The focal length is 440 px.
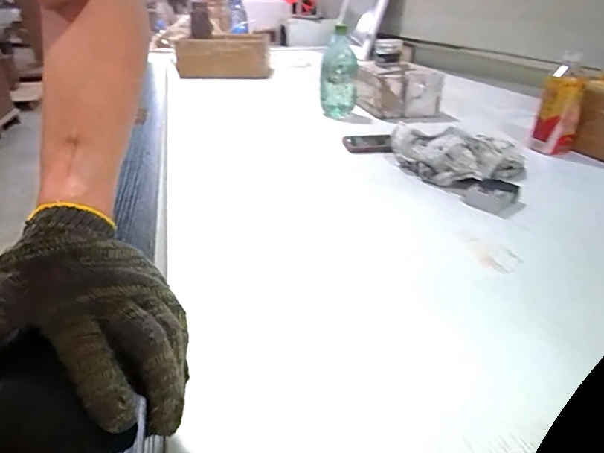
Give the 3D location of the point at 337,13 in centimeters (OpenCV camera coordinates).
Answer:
(18.8, -112.7, 235.4)

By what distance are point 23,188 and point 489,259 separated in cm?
262.1

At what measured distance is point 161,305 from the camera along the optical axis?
281 mm

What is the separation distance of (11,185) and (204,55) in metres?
1.549

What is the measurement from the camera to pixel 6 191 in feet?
7.870

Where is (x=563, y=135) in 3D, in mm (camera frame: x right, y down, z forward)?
(473, -164, 803)

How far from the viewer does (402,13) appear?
181.9 cm

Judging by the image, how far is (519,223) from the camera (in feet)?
1.904

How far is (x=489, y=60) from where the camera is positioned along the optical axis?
139.5 cm

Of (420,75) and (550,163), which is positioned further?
(420,75)

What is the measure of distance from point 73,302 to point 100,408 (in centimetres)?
6.7

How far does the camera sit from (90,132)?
1.059ft

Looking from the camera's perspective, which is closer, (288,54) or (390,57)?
(390,57)

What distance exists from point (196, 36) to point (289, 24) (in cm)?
100.6

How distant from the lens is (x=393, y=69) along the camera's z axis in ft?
3.560

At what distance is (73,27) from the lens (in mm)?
311

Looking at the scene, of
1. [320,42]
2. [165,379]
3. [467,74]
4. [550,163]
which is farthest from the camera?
[320,42]

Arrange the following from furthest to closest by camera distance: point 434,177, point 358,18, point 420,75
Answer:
point 358,18
point 420,75
point 434,177

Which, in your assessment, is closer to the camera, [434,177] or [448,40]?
[434,177]

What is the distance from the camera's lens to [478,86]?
1.462 metres

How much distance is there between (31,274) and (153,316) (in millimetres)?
78

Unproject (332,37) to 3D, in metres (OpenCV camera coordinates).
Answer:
(0.148, -0.906, 2.130)

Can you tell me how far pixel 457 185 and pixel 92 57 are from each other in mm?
519
